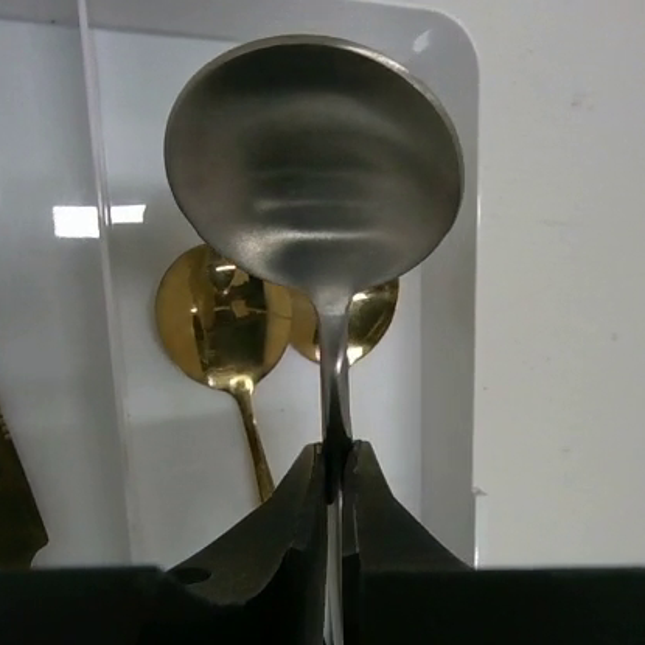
The white rectangular plastic tray at <445, 310> stays where it is. Does the round-bowled silver metal spoon at <314, 156> need to be moved left or right to reach it?
Answer: Right.
Which side of the image would the gold spoons at <223, 319> move toward on its way to the white rectangular plastic tray at <445, 310>, the left or the right?
Answer: Right.
Moving the round-bowled silver metal spoon at <314, 156> so it sits at the gold spoons at <223, 319>: farther from the camera, or closer to the camera?
Answer: Farther.
Is the round-bowled silver metal spoon at <314, 156> at a smaller or larger distance from the camera than the white rectangular plastic tray at <445, 310>? Say closer or farther.
Answer: Closer.
For reaching the round-bowled silver metal spoon at <314, 156>, does the white rectangular plastic tray at <445, 310> go up or down in the picture?
Answer: Up.
